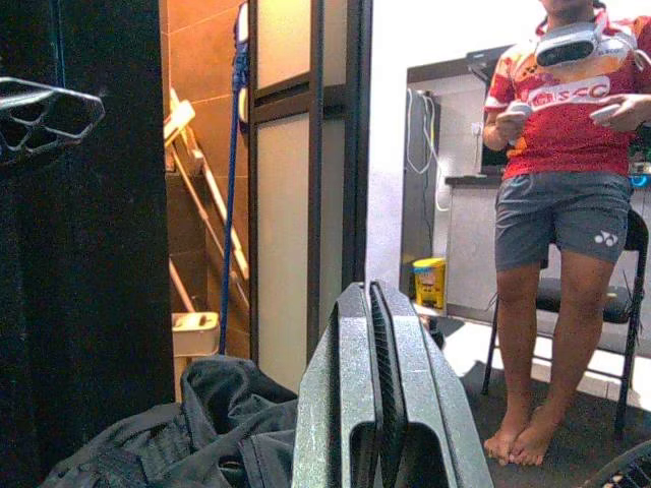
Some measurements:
Question: Distance between the point at x=507, y=99 and the point at x=509, y=118 please
Measure in inches. Just the number.
Answer: 9

Question: What is the distance between the camera and the point at x=162, y=385? Measure in inches. Just the number.
Answer: 17

Question: Would you say the point at x=373, y=154 sits under 100 inches away from the camera? (yes/no)
Answer: yes

Question: Which is further into the scene, the point at x=509, y=118 or the point at x=30, y=242?
Answer: point at x=509, y=118

Question: Tell me the distance from the viewpoint to the point at x=617, y=113. Measure in inches. Just the number.
Answer: 39

Question: the depth at the point at x=380, y=98? Measure in inches. Just the number.
Answer: 45

Question: In the actual world, the point at x=380, y=98 is how far from the point at x=373, y=154? Measure in inches. Just the number.
Answer: 6

Question: In the actual world, the point at x=30, y=242 is how far from the point at x=617, y=113? Measure in inches. Just the number.
Answer: 47

